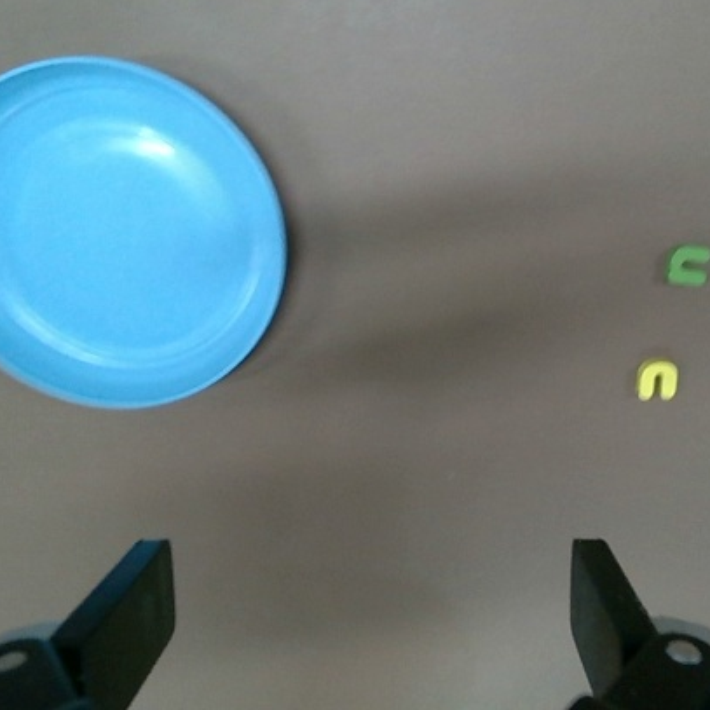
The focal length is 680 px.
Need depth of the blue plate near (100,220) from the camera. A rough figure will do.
0.38 meters, roughly.
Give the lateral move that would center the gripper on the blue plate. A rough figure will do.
About 0.17 meters left, I think.
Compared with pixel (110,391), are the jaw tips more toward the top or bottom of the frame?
The jaw tips are nearer the bottom of the frame than pixel (110,391).
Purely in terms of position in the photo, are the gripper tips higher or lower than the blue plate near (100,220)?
The gripper tips are lower in the photo.
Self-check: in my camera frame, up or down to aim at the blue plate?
Shift up.
